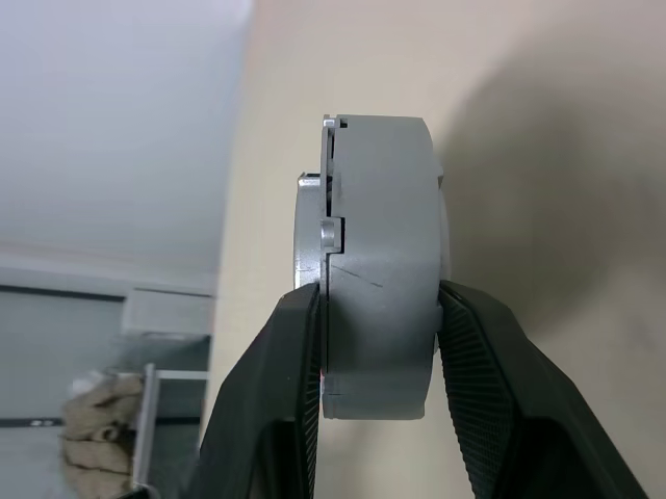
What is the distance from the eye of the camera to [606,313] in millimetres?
112

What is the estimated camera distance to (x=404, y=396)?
9.4 cm

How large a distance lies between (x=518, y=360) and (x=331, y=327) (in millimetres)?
36

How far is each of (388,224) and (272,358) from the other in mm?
37

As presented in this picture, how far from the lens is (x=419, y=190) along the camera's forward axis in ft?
0.295

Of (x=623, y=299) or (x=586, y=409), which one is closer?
(x=586, y=409)

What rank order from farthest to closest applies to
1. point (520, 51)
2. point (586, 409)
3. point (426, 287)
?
point (520, 51) > point (426, 287) > point (586, 409)

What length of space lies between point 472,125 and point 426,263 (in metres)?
0.112

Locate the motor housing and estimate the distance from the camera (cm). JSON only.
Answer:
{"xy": [378, 266], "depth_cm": 8.3}

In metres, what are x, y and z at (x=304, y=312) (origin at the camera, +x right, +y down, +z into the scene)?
(-0.004, 0.011, 0.074)

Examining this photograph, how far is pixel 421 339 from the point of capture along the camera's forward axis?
86mm

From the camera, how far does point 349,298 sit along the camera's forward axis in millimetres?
84

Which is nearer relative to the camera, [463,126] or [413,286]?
[413,286]

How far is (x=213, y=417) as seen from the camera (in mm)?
61

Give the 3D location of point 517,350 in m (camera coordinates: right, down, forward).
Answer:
(0.031, 0.016, 0.067)

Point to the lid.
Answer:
(313, 230)

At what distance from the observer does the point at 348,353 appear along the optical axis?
0.088 metres

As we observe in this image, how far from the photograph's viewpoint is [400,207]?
0.087 m
